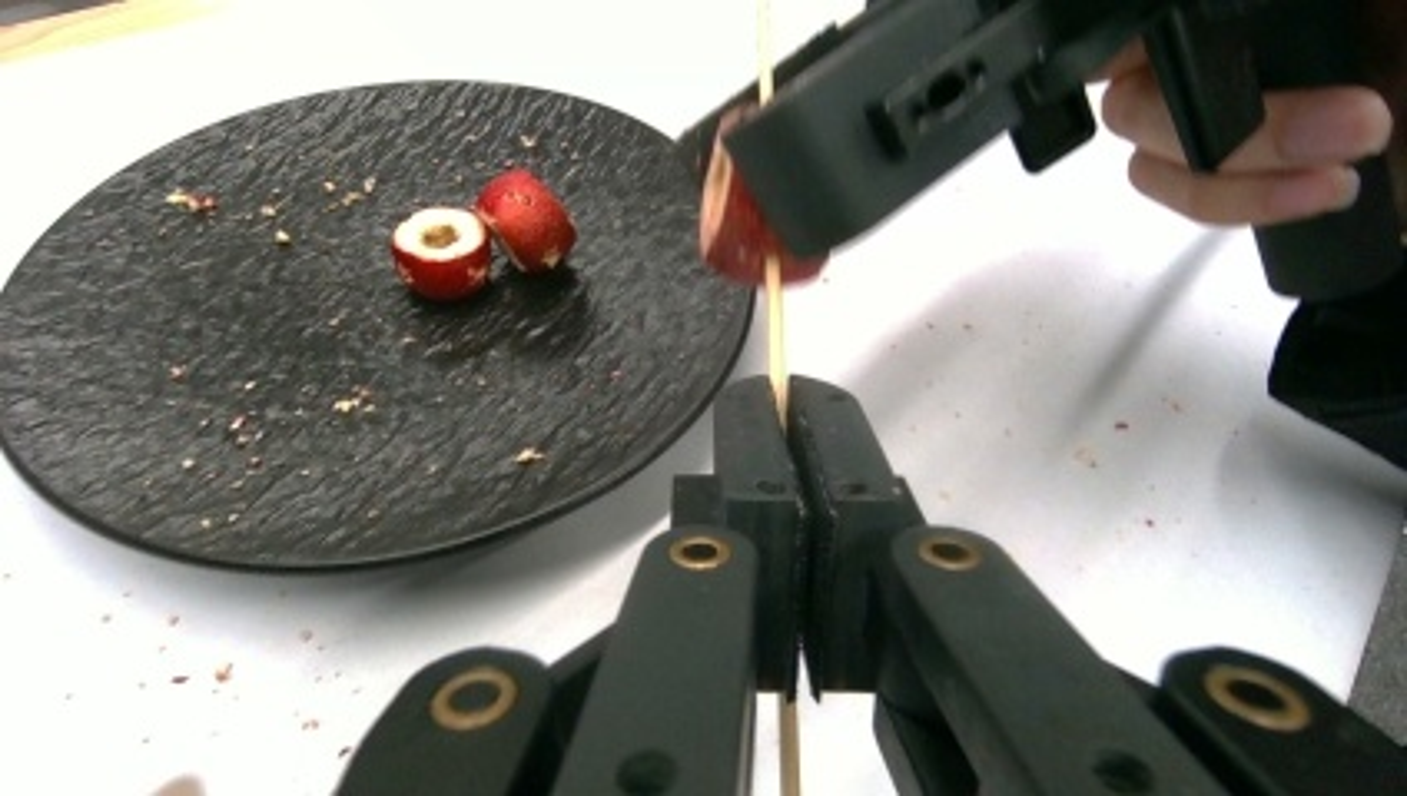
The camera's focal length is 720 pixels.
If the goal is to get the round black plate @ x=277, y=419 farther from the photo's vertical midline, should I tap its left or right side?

right

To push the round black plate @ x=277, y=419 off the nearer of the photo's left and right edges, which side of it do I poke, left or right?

right

